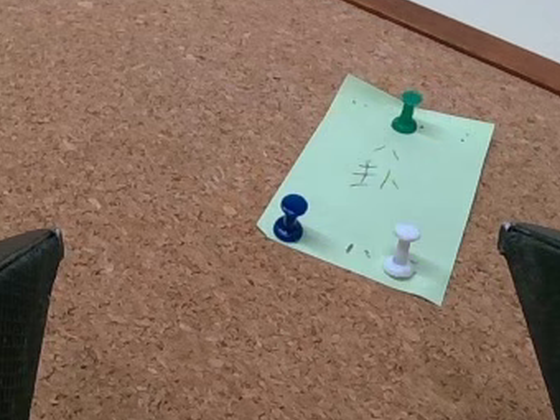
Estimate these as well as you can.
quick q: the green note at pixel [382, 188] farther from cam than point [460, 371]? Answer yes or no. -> Yes.
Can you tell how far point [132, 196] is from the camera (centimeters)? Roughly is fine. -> Estimated at 17 centimeters.
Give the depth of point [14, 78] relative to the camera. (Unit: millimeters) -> 205 millimeters.
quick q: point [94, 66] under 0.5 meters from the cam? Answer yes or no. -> Yes.
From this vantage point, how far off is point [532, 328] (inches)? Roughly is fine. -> 4 inches from the camera.
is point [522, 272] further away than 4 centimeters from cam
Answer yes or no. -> Yes.
